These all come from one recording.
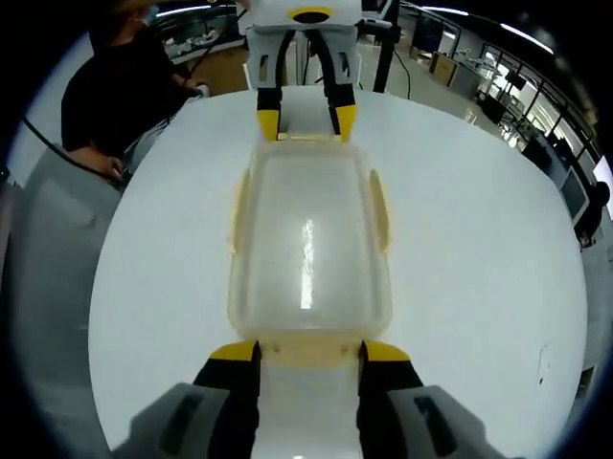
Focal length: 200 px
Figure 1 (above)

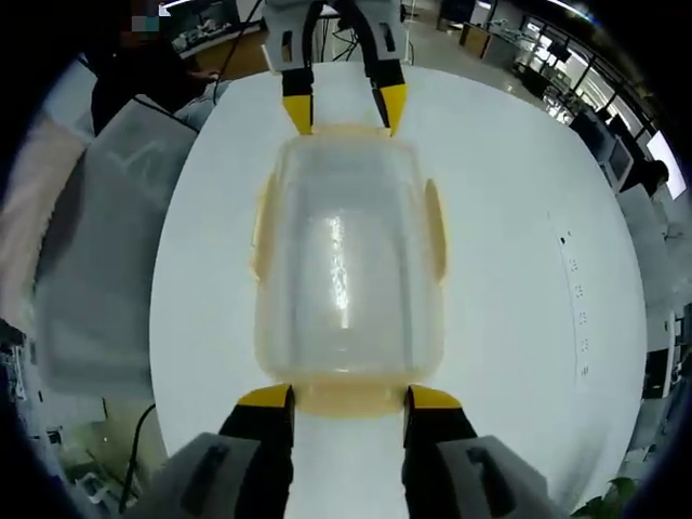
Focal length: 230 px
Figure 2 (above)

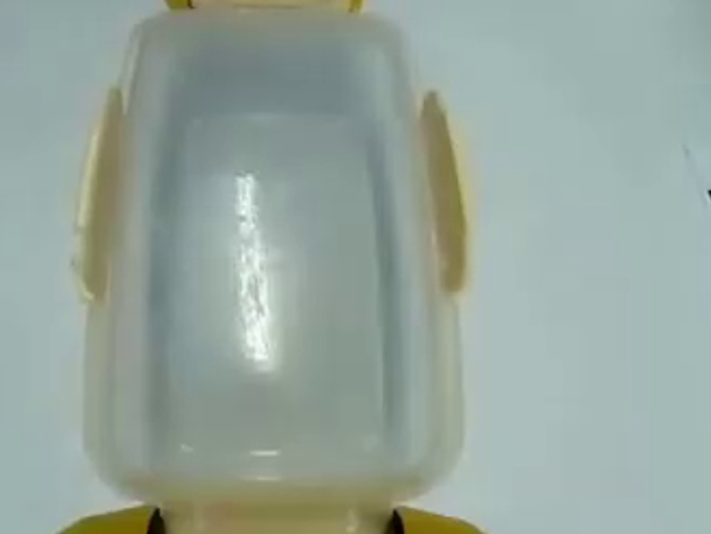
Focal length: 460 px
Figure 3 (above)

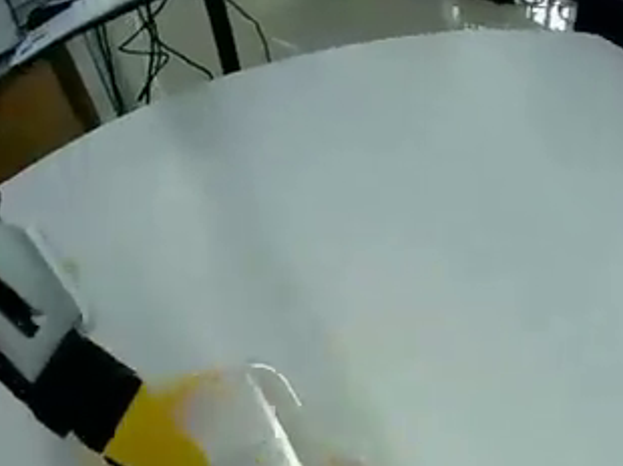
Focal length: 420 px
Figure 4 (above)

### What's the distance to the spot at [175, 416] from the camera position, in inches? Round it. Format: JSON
{"result_in": 8}

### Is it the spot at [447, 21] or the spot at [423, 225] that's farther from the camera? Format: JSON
{"result": "spot at [447, 21]"}

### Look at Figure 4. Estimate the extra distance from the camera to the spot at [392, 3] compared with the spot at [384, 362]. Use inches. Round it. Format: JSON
{"result_in": 117}

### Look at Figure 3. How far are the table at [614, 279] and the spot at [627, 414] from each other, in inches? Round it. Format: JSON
{"result_in": 3}

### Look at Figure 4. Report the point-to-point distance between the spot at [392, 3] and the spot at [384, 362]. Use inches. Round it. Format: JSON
{"result_in": 145}

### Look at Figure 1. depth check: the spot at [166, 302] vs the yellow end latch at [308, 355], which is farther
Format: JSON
{"result": "spot at [166, 302]"}

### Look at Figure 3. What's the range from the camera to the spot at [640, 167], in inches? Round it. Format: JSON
{"result_in": 11}

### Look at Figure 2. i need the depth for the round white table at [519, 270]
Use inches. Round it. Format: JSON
{"result_in": 9}

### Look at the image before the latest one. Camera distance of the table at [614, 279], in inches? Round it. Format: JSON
{"result_in": 9}

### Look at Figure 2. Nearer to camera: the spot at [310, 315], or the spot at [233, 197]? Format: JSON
{"result": "spot at [310, 315]"}

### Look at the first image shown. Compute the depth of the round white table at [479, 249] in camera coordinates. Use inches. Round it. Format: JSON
{"result_in": 6}

